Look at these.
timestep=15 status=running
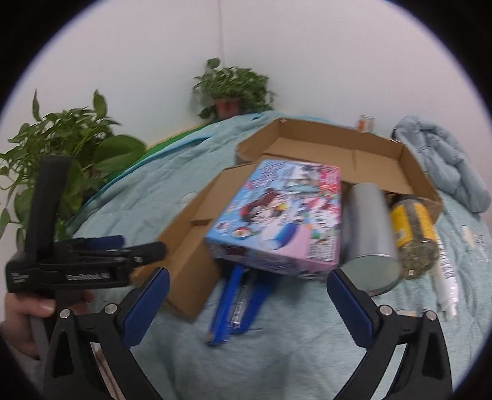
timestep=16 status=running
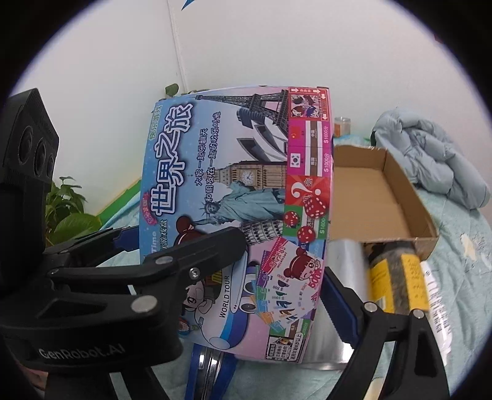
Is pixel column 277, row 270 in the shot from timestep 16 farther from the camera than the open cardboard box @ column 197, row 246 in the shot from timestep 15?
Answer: No.
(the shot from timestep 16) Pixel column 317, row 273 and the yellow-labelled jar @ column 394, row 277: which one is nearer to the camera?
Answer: Pixel column 317, row 273.
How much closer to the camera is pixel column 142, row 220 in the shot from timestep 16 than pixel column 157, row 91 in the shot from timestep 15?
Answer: 515 mm.
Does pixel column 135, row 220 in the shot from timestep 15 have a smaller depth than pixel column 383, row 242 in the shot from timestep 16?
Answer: No.
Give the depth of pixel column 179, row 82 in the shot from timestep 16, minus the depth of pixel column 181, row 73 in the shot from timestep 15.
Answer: 135 mm.
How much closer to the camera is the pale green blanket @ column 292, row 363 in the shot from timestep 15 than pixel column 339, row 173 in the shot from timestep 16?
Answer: 315 mm.
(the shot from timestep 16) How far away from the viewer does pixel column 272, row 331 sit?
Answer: About 92 mm.
